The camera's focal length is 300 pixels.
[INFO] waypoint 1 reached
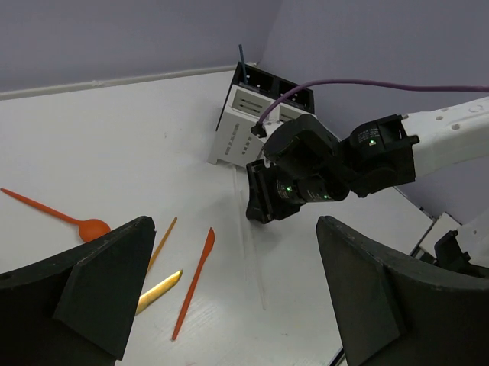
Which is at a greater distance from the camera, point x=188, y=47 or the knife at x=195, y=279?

point x=188, y=47

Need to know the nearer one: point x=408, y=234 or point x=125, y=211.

point x=125, y=211

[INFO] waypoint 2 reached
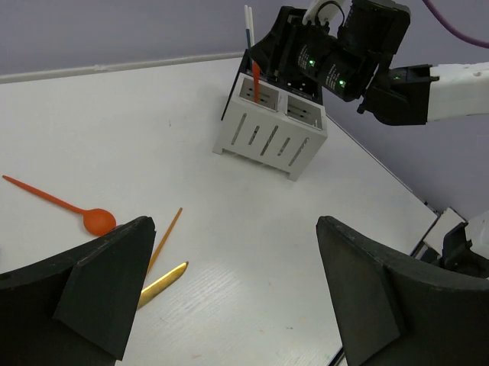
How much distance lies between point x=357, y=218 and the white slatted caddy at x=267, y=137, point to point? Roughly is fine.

about 260 millimetres

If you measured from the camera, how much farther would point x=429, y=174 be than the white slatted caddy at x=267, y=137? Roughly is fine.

about 211 millimetres

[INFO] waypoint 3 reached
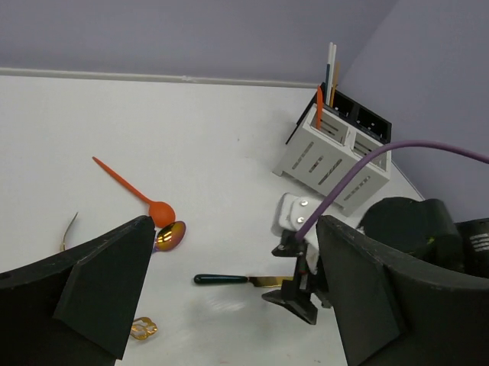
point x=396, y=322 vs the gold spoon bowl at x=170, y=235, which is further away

the gold spoon bowl at x=170, y=235

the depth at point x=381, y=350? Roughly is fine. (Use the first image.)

about 83 millimetres

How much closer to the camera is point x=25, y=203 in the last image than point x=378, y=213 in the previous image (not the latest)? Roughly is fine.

254 millimetres

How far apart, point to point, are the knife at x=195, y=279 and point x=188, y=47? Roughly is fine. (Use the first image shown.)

about 631 millimetres

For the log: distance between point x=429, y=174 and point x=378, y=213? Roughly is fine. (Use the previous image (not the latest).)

about 233 millimetres

